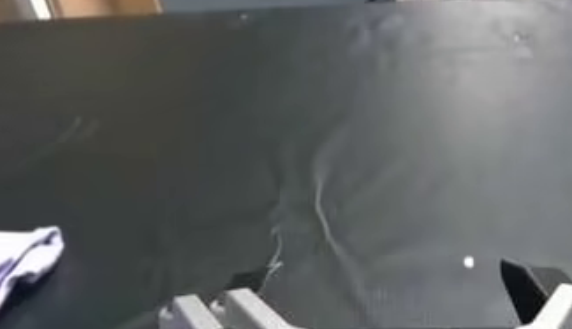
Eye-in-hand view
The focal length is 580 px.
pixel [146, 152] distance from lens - 17.6 inches
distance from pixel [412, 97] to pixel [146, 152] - 8.1 inches
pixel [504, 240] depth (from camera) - 12.3 inches
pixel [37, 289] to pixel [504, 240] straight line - 10.4 inches
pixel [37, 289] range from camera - 13.8 inches
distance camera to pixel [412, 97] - 17.5 inches
